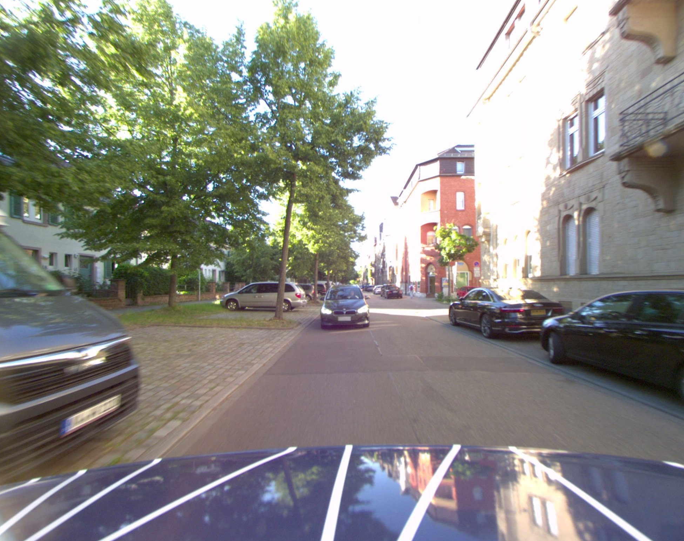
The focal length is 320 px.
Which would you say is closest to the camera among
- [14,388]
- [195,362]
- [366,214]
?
[14,388]

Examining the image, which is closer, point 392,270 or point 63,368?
point 63,368

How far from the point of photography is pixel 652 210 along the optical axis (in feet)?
25.4

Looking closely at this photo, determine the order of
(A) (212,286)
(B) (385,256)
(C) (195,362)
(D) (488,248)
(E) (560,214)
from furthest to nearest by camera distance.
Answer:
1. (B) (385,256)
2. (A) (212,286)
3. (D) (488,248)
4. (E) (560,214)
5. (C) (195,362)

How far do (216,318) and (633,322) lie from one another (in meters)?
14.9

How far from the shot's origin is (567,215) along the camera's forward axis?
10.9 m

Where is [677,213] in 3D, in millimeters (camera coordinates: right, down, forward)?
(7624, -1281, 7095)

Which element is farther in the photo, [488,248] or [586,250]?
[488,248]

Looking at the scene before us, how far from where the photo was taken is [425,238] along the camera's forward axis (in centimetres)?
3571

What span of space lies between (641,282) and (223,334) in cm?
1199

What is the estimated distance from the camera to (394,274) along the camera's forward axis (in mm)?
56716

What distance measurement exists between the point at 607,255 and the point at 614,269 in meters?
0.48

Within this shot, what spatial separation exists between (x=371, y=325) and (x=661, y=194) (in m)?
9.28

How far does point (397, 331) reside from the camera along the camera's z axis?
36.5 feet

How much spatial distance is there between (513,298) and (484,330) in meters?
1.21

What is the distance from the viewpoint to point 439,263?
3388cm

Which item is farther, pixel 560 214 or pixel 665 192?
pixel 560 214

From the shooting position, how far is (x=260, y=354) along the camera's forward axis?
773cm

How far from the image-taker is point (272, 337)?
33.6 ft

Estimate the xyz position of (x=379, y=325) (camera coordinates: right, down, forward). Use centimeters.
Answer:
(157, 225, 1276)

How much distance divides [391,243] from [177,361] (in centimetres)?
5245

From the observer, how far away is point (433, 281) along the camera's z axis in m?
37.7

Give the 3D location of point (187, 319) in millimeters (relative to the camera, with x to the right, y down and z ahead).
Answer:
(-6742, 2169, 14107)
